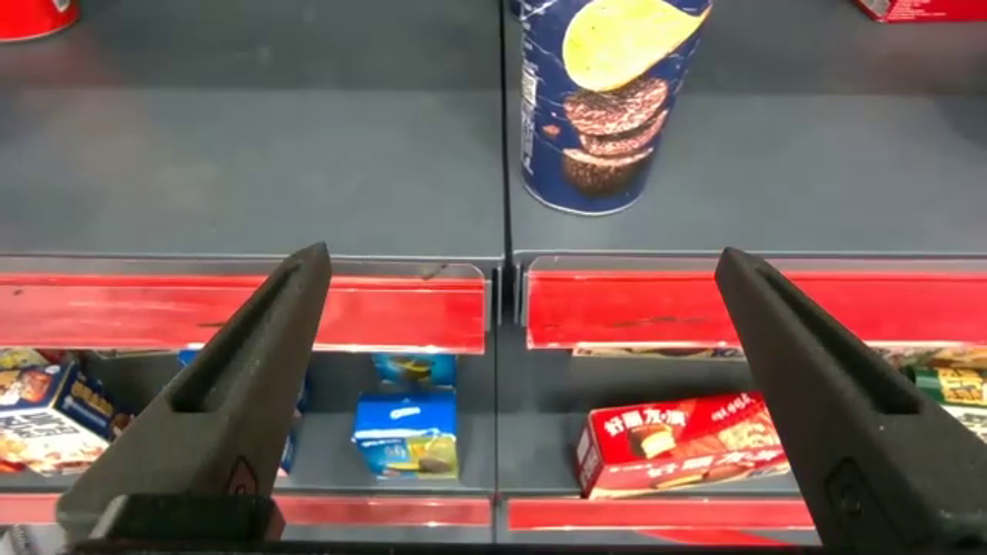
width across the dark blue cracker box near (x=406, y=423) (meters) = 0.10
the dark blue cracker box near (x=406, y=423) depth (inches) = 19
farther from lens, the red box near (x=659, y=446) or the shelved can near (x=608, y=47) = red box
